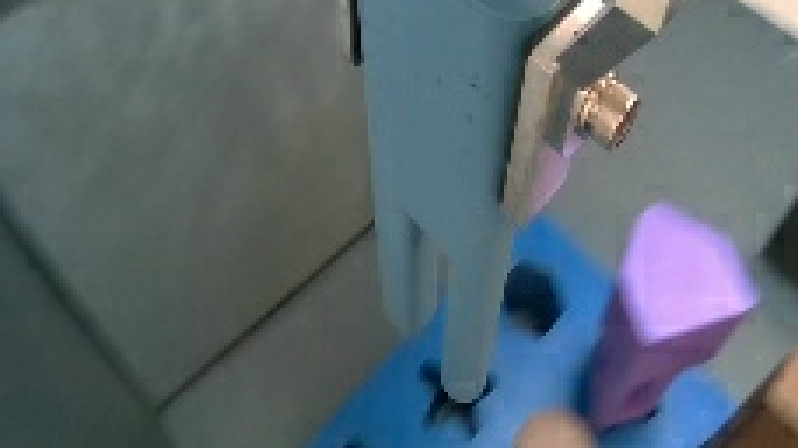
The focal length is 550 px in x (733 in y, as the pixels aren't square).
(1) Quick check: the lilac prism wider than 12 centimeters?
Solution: No
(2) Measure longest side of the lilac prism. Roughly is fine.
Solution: 10 centimeters
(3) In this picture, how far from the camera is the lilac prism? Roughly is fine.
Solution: 24 centimeters
